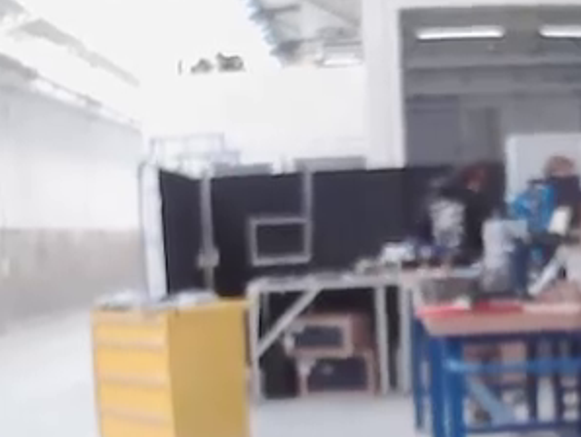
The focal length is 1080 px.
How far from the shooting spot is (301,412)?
679.0 cm

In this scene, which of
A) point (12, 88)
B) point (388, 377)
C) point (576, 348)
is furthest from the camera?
point (12, 88)

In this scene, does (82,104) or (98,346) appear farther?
(82,104)

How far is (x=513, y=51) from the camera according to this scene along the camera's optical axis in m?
7.109

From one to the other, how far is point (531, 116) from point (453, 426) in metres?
4.741

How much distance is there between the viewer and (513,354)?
10.540ft

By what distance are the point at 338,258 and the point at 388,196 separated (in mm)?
613

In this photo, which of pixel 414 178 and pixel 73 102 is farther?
pixel 73 102

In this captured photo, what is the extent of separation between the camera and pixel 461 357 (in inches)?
122.61

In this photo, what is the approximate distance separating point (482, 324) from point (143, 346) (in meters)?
2.379

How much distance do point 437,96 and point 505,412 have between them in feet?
9.656

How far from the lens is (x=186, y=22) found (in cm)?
975.7

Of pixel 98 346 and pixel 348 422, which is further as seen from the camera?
pixel 348 422

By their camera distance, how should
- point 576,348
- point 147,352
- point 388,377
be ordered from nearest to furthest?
point 576,348 < point 147,352 < point 388,377

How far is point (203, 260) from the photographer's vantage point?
27.901ft

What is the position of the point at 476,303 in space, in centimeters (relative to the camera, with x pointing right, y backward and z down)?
(57.2, -328.1, 26.0)

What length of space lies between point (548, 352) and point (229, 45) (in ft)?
22.270

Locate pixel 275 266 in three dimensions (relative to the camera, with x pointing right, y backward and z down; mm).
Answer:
(-110, -8124, 358)

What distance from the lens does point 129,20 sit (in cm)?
979.9

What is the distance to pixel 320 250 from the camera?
7.893 meters

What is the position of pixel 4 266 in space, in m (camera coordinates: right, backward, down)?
(-2.515, -9.035, 0.377)

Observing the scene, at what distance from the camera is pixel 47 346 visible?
9.124 metres

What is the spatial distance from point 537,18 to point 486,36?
0.520m
